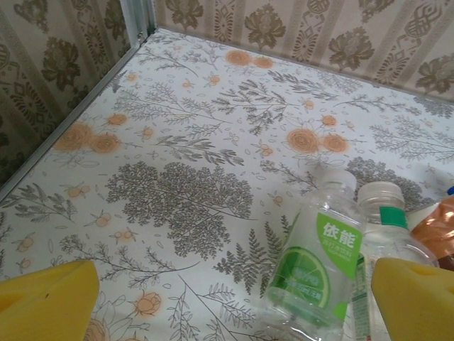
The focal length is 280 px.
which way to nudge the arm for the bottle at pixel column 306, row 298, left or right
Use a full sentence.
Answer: The bottle at pixel column 306, row 298 is positioned to the gripper's right.
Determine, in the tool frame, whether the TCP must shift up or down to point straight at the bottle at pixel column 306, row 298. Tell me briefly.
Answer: Shift down.
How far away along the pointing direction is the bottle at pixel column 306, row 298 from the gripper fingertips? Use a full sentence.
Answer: Along the gripper's pointing direction, the bottle at pixel column 306, row 298 lies ahead of the fingertips by 7cm.
